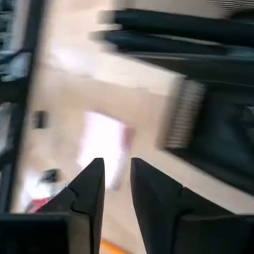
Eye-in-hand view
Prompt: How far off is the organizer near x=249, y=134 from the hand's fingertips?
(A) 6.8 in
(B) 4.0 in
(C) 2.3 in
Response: (B) 4.0 in

